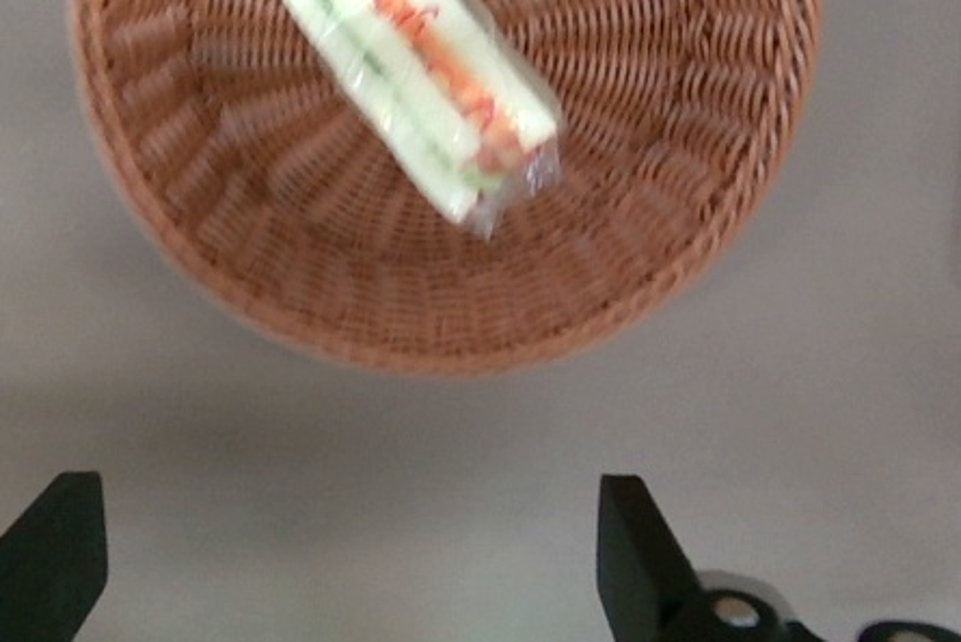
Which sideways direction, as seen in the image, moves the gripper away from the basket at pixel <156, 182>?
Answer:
right
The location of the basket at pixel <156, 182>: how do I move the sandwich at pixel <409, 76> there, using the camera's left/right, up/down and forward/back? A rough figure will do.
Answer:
left 108 mm, down 33 mm and forward 71 mm
